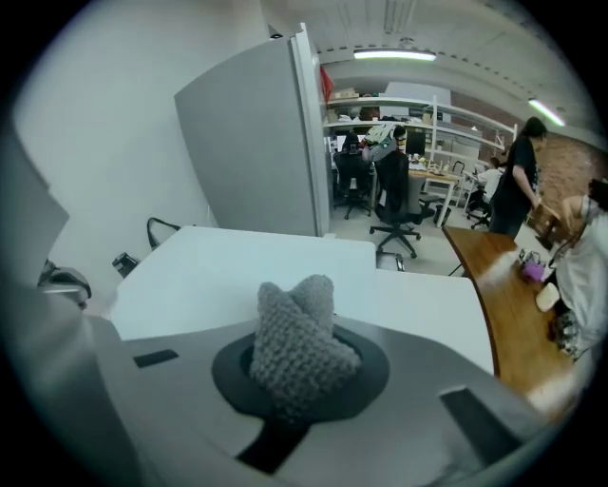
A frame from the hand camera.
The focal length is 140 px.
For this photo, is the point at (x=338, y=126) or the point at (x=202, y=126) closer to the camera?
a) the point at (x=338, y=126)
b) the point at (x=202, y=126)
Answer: b
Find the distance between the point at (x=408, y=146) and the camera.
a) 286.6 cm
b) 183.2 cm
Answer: b
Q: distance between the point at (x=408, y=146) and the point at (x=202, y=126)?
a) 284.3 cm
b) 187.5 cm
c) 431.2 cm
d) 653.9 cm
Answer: a
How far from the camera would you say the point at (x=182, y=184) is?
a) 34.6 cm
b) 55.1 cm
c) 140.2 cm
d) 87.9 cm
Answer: b
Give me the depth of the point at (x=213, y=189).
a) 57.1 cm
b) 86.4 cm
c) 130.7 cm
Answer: a
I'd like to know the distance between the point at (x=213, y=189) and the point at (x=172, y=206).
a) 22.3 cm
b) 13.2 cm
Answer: a
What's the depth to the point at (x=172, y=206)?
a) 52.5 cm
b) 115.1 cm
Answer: a
